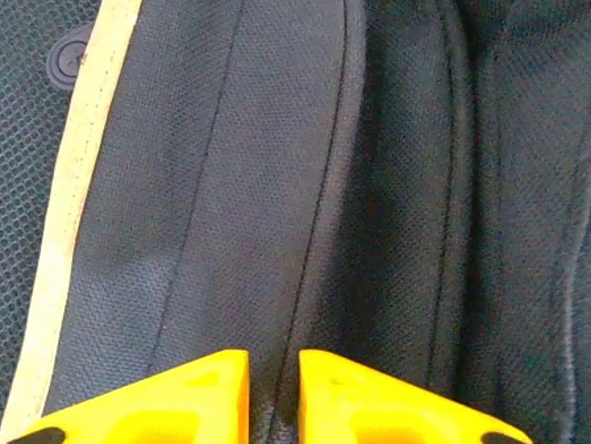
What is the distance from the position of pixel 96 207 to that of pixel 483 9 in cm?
9.1

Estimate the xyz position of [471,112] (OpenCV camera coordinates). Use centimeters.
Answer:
(3.6, -2.3, 10.8)

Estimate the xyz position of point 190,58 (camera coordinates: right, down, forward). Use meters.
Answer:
(-0.023, -0.035, 0.108)

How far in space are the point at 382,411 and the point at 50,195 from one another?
79 millimetres

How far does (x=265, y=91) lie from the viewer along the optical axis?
10.4 centimetres

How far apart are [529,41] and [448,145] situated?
2.4cm

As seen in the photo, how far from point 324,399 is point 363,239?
0.042m

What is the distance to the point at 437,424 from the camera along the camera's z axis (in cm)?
6.8

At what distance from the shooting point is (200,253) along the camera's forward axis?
0.334ft

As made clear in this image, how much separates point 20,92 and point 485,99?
101 mm

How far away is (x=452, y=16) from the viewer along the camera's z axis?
0.111 m

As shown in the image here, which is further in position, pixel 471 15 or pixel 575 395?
pixel 471 15

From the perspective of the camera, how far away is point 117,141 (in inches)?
4.16

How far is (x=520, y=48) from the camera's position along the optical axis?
0.321ft

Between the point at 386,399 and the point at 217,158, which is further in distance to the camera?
the point at 217,158

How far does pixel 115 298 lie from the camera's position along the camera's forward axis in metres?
0.102

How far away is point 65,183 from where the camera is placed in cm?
10.6

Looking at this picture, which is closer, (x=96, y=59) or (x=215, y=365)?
(x=215, y=365)

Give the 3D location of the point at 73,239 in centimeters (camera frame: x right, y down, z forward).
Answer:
(-4.6, 0.4, 10.4)

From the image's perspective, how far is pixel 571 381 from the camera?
8.1 cm

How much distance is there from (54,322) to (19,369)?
0.012 m
